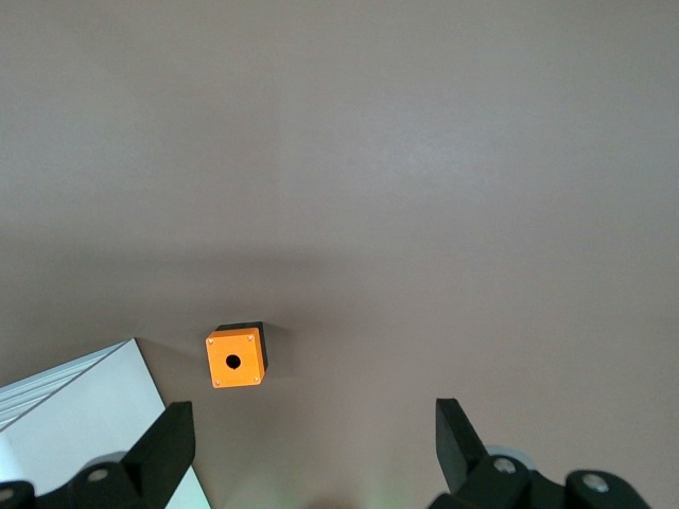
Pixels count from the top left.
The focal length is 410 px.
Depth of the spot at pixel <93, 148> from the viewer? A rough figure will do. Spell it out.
six hundred sixteen millimetres
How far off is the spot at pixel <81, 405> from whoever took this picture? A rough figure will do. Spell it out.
four hundred ninety-five millimetres
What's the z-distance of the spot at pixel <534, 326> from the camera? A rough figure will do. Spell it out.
six hundred forty-three millimetres
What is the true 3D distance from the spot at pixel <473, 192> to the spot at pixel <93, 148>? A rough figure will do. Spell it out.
five hundred seventy-six millimetres
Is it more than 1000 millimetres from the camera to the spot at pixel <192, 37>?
no
